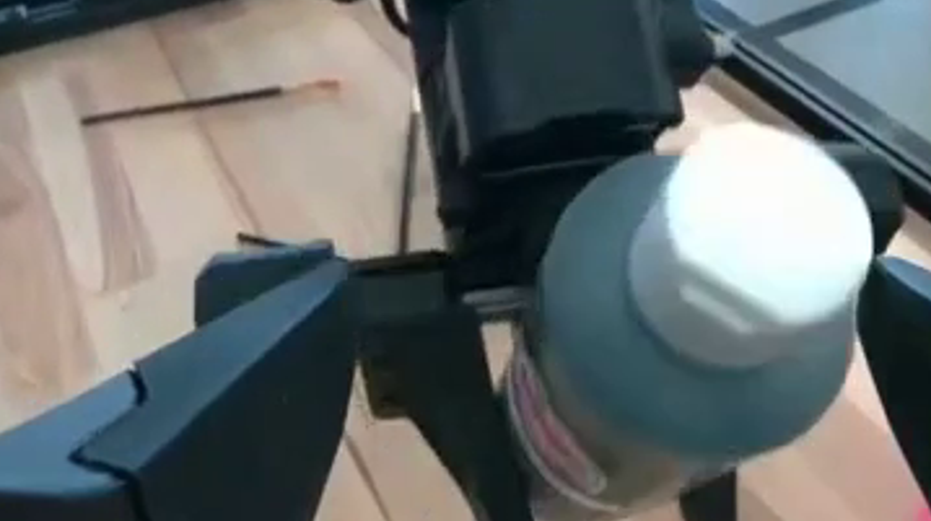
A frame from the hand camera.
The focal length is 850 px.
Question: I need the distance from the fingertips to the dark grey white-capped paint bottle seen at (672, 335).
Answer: 0.007m

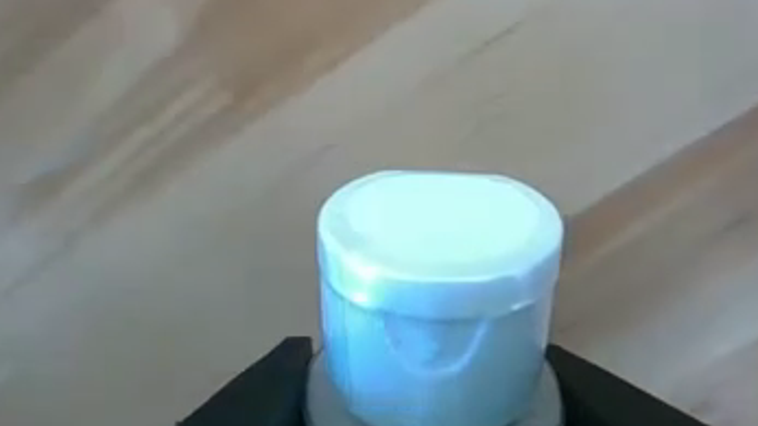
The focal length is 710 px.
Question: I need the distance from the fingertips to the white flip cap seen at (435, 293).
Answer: 0.042m

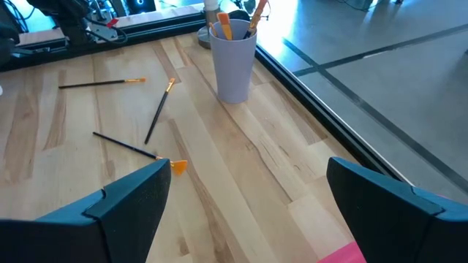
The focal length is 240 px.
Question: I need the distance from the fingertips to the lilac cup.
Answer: 0.296m

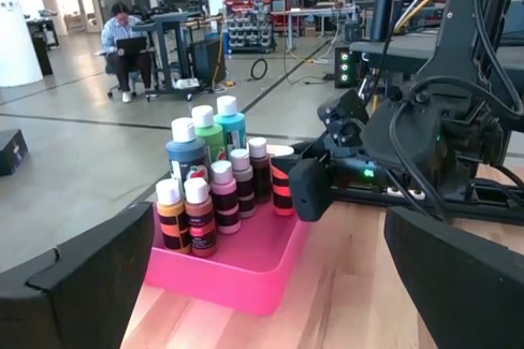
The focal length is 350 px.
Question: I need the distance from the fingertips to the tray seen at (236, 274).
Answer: 0.239m

